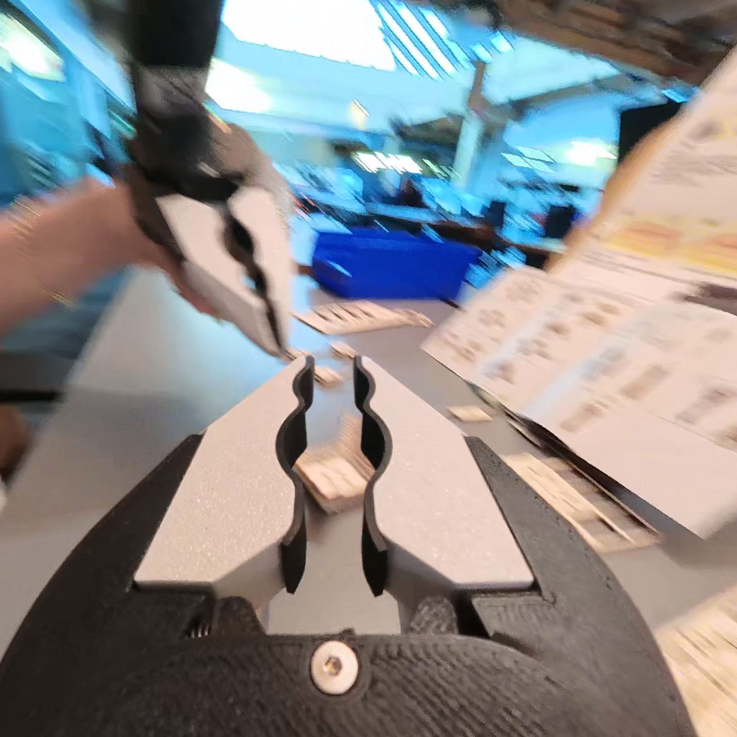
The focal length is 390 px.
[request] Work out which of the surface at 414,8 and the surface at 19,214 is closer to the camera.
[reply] the surface at 19,214
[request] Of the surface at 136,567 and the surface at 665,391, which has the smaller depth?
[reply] the surface at 136,567
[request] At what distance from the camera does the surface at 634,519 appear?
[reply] ~282 mm
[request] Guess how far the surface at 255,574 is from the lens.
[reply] ~63 mm
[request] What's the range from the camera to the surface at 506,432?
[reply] ~366 mm
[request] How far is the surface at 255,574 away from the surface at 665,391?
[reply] ~356 mm
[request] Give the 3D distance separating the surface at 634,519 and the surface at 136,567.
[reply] ~322 mm
